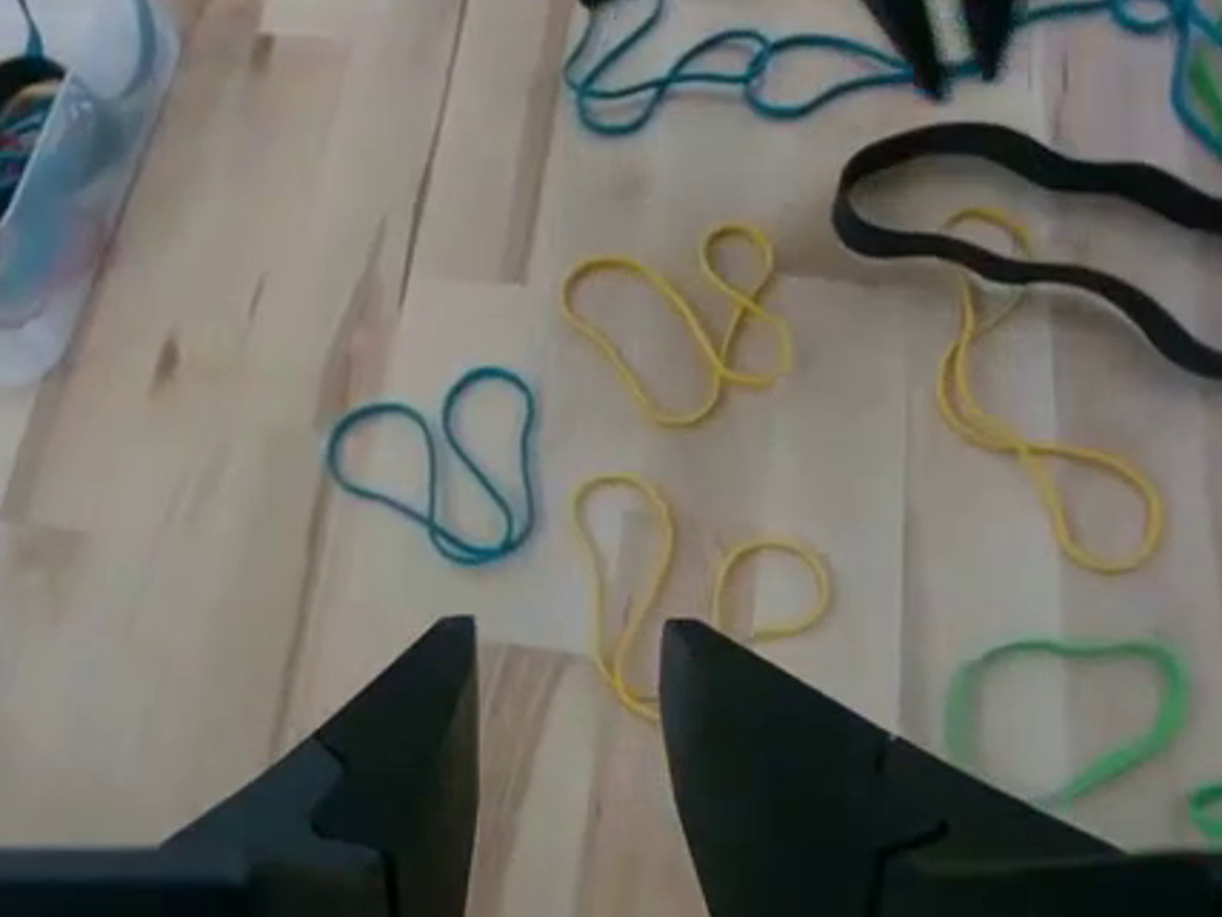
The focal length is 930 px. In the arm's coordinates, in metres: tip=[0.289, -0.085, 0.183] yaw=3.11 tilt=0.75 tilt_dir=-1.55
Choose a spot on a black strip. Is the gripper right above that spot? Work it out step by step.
Black strip: pixel (1137, 184)
Going straight down, the gripper lands at: (554, 795)
Error right in the picture ≈ 0.202 m
Error up in the picture ≈ 0.194 m
Picture right, in the arm's axes = (cos(yaw), sin(yaw)) = (cos(3.11), sin(3.11)) = (-1.000, 0.032)
Picture up, in the arm's axes = (-sin(yaw), cos(yaw)) = (-0.032, -1.000)
Move = error right * picture right + error up * picture up = 0.202 * (-1.000, 0.032) + 0.194 * (-0.032, -1.000) = (-0.208, -0.188) m
New position = tip + move = (0.289, -0.085) + (-0.208, -0.188) = (0.081, -0.273) m
Distance to move = sqrt((-0.208)^2 + (-0.188)^2) = 0.280 m
Lined up (within 0.02 m)? 0.280 >= 0.02, so no
